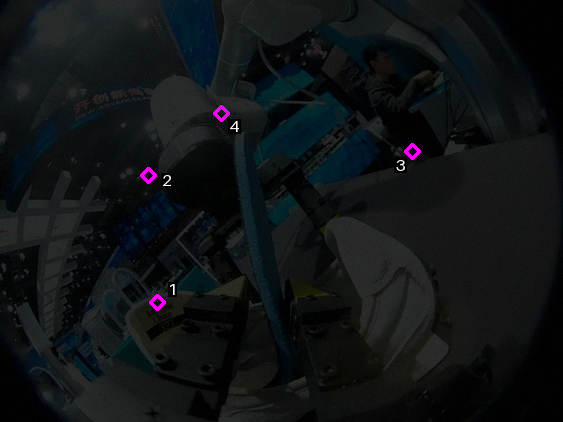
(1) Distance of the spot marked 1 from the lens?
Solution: 0.100 meters.
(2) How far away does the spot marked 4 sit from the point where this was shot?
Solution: 0.193 meters.
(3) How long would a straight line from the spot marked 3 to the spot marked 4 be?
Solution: 1.467 meters.
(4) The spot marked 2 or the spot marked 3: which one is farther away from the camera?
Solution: The spot marked 2.
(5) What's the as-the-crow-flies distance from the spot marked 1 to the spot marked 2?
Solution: 7.075 meters.
